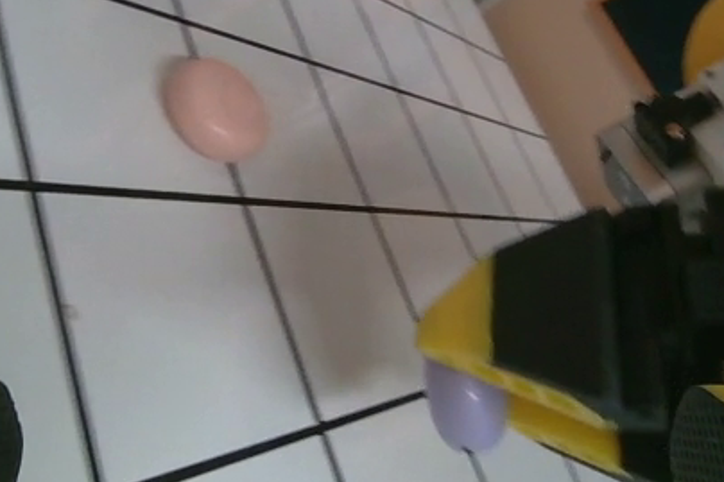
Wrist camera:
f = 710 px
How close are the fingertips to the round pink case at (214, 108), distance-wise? about 21.9 cm
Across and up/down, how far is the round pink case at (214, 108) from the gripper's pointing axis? 5.4 cm left / 4.1 cm down
